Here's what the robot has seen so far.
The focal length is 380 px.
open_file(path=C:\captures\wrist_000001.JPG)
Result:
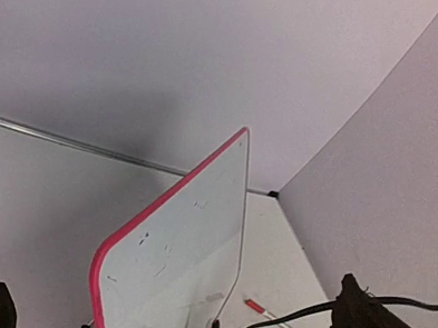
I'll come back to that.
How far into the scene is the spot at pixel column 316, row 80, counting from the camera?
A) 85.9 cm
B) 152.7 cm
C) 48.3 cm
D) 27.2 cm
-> A) 85.9 cm
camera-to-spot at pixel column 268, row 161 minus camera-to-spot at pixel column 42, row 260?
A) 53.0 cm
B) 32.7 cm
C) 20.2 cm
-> A) 53.0 cm
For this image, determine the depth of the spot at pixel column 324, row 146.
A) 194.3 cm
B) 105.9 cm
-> B) 105.9 cm
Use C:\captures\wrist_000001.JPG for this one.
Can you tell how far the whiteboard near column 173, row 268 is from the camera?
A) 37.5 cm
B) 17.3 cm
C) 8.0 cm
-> A) 37.5 cm
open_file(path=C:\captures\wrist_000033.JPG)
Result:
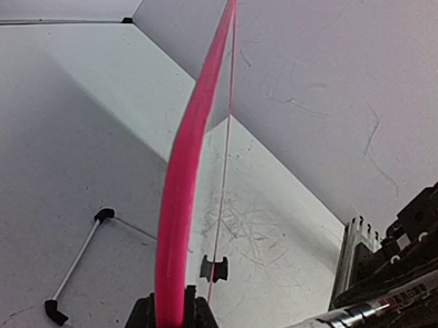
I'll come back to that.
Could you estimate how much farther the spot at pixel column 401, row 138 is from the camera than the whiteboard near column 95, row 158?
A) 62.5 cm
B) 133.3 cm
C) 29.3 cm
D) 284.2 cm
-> C) 29.3 cm
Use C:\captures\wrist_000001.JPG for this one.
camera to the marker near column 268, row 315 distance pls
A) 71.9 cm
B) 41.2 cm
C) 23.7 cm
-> A) 71.9 cm
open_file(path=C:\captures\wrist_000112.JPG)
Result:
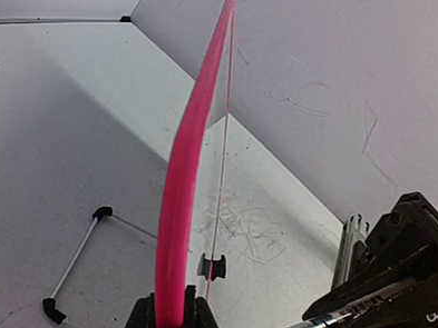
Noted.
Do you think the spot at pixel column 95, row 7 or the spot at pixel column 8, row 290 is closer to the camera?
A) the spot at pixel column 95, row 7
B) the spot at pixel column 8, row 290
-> B) the spot at pixel column 8, row 290
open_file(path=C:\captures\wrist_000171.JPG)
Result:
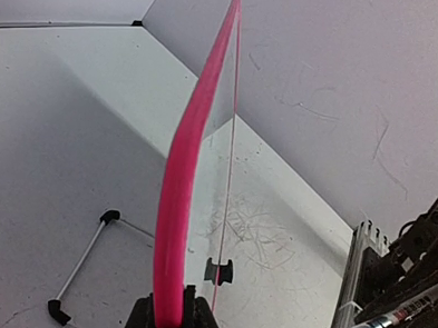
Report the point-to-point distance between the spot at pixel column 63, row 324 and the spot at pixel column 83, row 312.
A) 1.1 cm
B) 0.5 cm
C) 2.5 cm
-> C) 2.5 cm
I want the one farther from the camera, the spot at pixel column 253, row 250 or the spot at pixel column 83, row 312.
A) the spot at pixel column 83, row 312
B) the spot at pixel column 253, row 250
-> B) the spot at pixel column 253, row 250
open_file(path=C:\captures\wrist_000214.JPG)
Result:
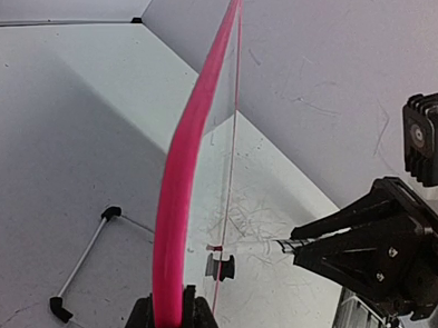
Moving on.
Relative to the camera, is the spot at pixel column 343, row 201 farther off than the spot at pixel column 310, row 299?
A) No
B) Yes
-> B) Yes
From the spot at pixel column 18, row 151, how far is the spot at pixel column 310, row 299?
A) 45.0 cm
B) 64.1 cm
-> A) 45.0 cm
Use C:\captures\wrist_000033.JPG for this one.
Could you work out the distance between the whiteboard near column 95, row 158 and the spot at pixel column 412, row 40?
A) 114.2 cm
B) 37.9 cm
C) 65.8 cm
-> C) 65.8 cm
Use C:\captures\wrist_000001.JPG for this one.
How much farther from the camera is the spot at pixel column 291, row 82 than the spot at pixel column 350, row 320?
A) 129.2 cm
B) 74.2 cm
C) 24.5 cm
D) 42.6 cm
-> B) 74.2 cm
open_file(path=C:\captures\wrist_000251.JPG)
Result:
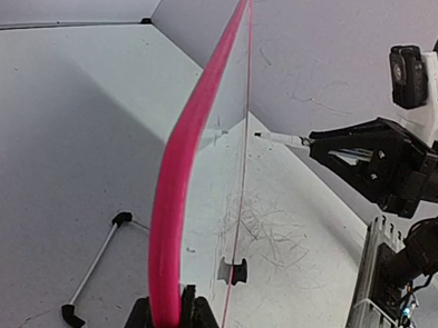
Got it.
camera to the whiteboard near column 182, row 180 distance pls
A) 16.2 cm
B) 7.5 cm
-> B) 7.5 cm
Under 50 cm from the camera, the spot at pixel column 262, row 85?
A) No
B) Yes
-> A) No
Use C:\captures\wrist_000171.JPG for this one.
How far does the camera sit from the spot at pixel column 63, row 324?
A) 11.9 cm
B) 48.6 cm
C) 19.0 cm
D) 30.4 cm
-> D) 30.4 cm
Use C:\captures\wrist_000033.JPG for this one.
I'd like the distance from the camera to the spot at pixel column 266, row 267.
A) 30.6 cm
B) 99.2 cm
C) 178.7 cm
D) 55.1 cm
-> D) 55.1 cm
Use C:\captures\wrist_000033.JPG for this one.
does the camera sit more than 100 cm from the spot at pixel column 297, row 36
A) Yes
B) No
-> B) No
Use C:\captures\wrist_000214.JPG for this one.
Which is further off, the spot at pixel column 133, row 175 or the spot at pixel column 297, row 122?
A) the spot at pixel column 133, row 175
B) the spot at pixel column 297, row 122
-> B) the spot at pixel column 297, row 122
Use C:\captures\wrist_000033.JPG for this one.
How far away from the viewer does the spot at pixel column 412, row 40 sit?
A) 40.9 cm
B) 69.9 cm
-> B) 69.9 cm
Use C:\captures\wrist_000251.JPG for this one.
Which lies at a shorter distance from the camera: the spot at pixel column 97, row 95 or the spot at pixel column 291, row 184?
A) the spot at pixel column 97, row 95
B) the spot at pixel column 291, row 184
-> A) the spot at pixel column 97, row 95
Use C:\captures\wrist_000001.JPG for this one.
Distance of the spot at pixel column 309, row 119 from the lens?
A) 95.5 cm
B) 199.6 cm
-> A) 95.5 cm
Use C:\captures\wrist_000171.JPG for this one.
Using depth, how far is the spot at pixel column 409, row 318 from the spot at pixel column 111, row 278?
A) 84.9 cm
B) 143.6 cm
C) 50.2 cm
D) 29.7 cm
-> D) 29.7 cm
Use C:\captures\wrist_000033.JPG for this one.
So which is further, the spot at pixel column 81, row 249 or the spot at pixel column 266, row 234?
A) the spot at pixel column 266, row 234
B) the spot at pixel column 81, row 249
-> A) the spot at pixel column 266, row 234
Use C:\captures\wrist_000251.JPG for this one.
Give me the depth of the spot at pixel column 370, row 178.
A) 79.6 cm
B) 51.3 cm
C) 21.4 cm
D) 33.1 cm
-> D) 33.1 cm
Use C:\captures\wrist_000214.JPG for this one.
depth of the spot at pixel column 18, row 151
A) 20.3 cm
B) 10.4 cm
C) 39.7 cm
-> C) 39.7 cm
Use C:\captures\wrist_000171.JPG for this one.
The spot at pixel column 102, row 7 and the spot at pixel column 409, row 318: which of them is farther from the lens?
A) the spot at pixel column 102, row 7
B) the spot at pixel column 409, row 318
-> A) the spot at pixel column 102, row 7
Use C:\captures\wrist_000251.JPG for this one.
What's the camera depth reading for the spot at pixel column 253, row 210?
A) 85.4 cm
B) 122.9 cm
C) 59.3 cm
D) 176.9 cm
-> C) 59.3 cm
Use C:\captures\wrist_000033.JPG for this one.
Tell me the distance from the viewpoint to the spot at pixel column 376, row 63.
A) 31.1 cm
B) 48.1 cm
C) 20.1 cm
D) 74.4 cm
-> D) 74.4 cm
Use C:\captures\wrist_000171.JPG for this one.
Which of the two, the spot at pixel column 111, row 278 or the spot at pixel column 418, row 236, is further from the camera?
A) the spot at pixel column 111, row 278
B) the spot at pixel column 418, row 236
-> A) the spot at pixel column 111, row 278
